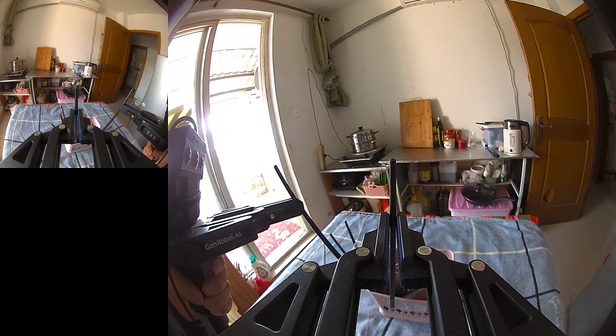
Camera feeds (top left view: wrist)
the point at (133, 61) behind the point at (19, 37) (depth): 204 cm.
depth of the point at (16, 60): 88 cm.
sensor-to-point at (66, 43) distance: 139 cm.
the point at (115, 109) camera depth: 180 cm.
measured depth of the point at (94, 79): 154 cm.
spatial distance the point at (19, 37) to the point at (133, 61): 400 cm.
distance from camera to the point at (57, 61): 147 cm.
